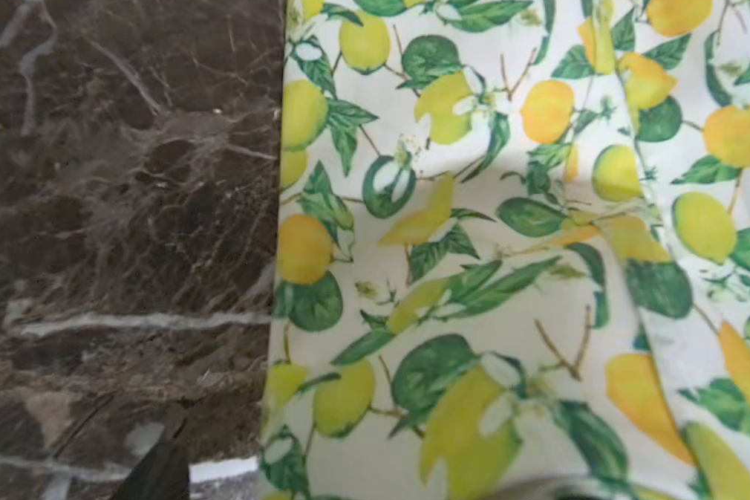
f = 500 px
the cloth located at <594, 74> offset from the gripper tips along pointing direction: 12 centimetres.
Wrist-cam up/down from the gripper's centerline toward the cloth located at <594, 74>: Up.
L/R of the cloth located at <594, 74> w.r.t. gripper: Right.
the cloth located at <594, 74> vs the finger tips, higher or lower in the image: Higher.
